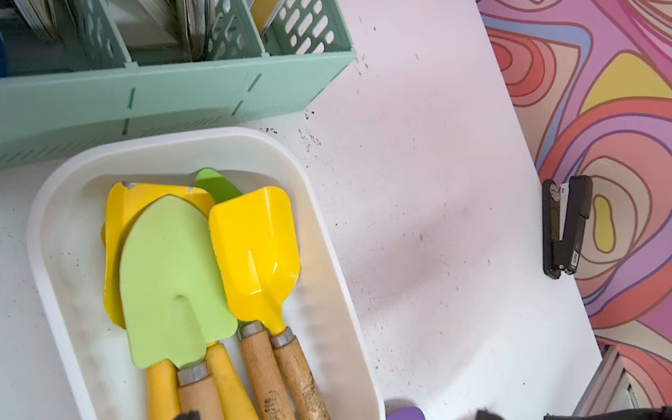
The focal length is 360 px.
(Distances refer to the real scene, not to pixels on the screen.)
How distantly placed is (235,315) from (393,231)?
0.650ft

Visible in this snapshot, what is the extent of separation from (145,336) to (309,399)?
0.13 metres

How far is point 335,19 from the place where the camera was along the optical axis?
292mm

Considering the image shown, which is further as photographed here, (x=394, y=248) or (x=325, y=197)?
(x=394, y=248)

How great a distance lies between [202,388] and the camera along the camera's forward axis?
222 mm

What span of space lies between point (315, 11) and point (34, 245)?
25.1 cm

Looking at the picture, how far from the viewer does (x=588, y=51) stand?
56.9cm

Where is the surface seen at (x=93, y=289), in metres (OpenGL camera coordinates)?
(-0.155, -0.048, -0.228)

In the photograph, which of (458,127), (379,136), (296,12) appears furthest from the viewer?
(458,127)

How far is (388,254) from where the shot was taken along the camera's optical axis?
0.38 m

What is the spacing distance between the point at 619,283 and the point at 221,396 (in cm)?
67.4

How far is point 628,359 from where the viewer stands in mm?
626

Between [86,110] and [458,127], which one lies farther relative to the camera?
[458,127]

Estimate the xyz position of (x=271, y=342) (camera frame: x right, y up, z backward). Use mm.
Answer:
(-49, -95, -270)

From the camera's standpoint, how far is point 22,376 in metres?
0.20

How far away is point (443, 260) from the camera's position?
0.43m

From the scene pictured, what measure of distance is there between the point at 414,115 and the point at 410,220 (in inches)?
5.09

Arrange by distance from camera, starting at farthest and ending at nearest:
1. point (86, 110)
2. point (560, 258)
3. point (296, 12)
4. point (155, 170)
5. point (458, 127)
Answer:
point (560, 258)
point (458, 127)
point (296, 12)
point (155, 170)
point (86, 110)

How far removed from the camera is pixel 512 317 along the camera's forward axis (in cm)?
48.1

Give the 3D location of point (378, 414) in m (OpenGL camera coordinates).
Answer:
(0.031, -0.137, -0.250)

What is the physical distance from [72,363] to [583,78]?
0.71m

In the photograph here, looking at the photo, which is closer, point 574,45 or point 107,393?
point 107,393

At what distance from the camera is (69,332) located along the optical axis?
0.17 meters
